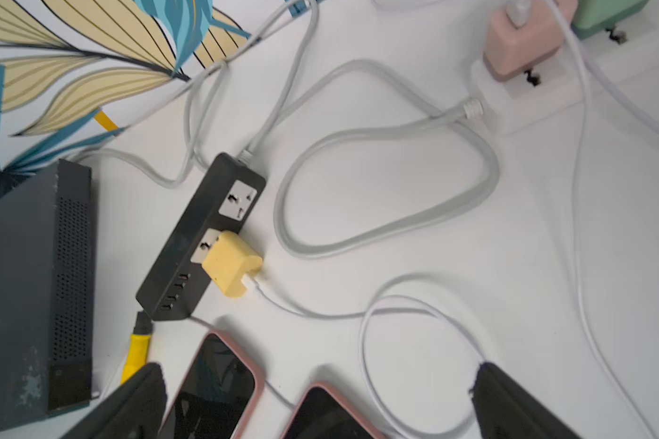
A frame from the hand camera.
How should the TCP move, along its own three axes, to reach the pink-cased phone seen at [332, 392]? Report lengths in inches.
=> right by 0.4, down by 5.5 and forward by 3.6
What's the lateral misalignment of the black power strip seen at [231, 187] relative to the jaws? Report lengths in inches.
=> left by 3.3
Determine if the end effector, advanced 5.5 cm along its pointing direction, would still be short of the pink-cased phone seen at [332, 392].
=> Yes
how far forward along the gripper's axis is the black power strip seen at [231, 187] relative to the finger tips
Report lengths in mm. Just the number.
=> 211
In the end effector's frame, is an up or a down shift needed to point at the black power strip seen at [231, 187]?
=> down
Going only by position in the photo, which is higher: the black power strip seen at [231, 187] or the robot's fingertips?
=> The black power strip seen at [231, 187]
